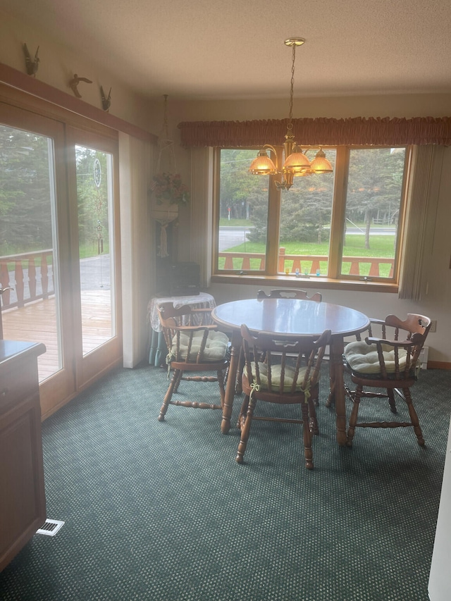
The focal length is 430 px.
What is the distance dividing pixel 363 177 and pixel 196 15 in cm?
237

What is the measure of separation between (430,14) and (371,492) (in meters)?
2.54

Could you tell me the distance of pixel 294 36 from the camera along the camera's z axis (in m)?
2.60

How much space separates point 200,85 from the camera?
12.1ft

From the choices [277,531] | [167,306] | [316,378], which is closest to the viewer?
[277,531]

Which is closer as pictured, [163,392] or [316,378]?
[316,378]

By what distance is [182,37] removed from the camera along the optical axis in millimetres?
2646

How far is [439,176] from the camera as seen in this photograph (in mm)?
3826

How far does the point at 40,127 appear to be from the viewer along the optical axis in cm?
266

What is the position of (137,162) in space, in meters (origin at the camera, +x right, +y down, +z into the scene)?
(-0.78, -1.22, 3.75)

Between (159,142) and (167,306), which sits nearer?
(167,306)

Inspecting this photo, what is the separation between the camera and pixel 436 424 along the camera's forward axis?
2.98 metres

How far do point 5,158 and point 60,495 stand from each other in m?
1.86

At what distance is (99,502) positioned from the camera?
6.93 feet

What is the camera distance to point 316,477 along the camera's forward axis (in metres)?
2.34

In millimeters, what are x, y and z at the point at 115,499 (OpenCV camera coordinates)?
(-555, 1001, 2143)

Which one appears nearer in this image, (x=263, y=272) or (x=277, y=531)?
(x=277, y=531)

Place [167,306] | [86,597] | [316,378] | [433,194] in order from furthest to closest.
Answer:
[433,194], [167,306], [316,378], [86,597]

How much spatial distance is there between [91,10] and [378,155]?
2824mm

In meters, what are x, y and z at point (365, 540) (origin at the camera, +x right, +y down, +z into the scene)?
(0.63, 1.08, 1.91)

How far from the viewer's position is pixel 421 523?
79.6 inches

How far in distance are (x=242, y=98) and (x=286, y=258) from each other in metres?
1.60

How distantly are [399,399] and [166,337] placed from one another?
6.28 feet
